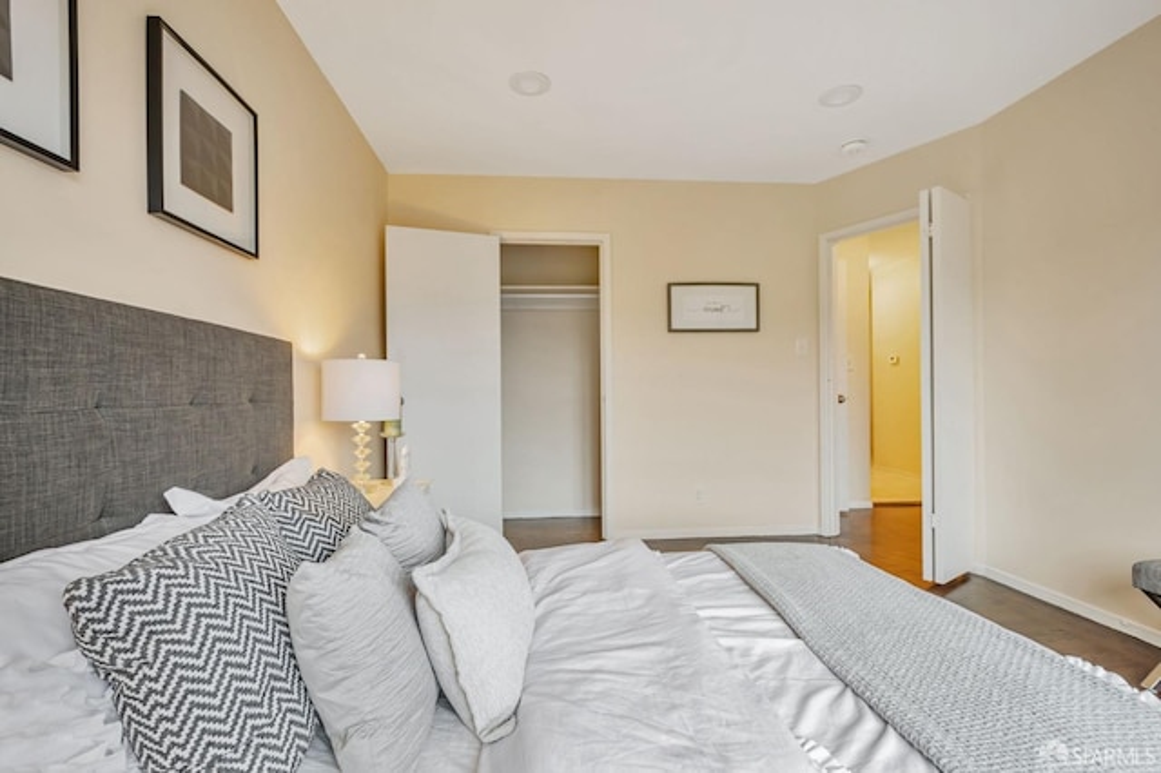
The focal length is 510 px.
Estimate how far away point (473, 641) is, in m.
0.85
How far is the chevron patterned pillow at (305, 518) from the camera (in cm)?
104.4
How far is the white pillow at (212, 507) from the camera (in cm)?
114.3
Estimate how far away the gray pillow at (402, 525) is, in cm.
112.7
